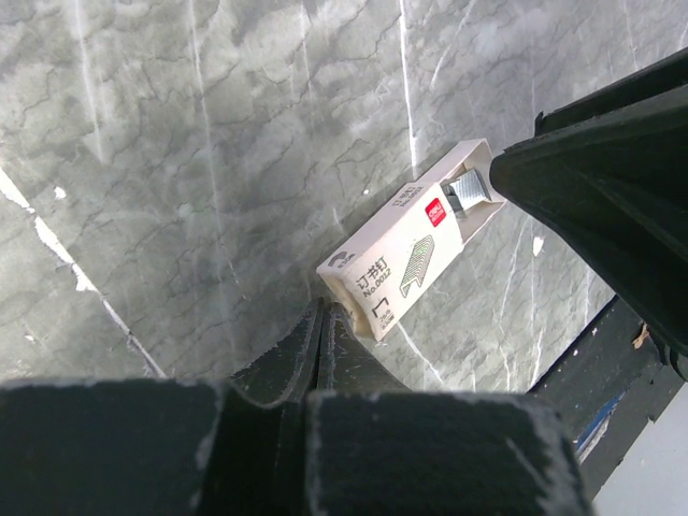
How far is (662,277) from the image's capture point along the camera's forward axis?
0.358ft

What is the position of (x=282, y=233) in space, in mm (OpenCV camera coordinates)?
(-20, -9, 142)

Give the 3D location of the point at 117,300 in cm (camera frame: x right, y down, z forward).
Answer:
(-6.4, 1.1, 12.0)

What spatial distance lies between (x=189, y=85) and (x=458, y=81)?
0.351 ft

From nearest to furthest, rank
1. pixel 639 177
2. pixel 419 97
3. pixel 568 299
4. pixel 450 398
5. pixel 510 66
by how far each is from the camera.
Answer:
pixel 450 398 → pixel 639 177 → pixel 419 97 → pixel 510 66 → pixel 568 299

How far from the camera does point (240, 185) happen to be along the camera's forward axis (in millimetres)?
132

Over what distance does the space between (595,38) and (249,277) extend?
0.213 meters

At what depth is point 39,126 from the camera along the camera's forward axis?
0.343 feet

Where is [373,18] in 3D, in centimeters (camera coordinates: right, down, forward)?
(1.1, -8.5, 14.7)

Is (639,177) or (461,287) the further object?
(461,287)

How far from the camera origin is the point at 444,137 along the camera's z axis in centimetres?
17.2

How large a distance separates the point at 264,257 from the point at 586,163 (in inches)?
3.85

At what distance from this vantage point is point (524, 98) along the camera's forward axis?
19.3 cm

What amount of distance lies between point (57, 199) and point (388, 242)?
3.78 inches

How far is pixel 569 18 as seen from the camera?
20.0 centimetres

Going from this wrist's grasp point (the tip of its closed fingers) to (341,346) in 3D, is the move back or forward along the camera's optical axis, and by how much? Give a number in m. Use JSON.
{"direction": "back", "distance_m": 0.049}

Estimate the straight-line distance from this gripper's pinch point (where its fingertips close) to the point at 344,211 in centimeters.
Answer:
3.6

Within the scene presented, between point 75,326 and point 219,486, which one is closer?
point 219,486

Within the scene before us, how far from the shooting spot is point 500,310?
207 mm

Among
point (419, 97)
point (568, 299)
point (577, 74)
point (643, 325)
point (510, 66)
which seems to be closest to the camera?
point (419, 97)

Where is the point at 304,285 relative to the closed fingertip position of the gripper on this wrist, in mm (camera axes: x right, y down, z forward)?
(-7, -9, 0)

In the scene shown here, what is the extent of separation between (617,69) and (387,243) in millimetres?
188

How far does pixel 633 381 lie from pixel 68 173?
1.112 ft

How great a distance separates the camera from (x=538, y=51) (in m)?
0.193

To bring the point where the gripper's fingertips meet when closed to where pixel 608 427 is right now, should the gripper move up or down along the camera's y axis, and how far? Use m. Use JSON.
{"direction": "down", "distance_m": 0.093}

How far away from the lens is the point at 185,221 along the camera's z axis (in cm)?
12.6

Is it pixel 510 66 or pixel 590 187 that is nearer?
pixel 590 187
